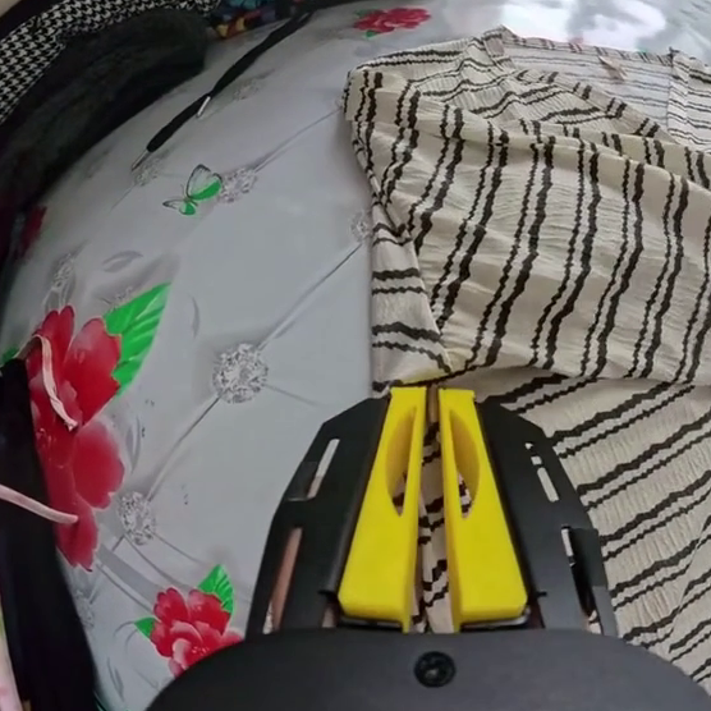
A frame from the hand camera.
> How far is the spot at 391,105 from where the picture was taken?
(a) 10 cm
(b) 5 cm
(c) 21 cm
c
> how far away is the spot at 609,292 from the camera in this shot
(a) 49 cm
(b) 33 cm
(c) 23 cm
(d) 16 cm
d
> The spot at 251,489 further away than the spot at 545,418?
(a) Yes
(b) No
a
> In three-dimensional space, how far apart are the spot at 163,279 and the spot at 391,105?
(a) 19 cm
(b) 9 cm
a
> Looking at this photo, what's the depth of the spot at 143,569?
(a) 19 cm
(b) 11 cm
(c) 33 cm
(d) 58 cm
a
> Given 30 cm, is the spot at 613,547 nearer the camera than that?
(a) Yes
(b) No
a
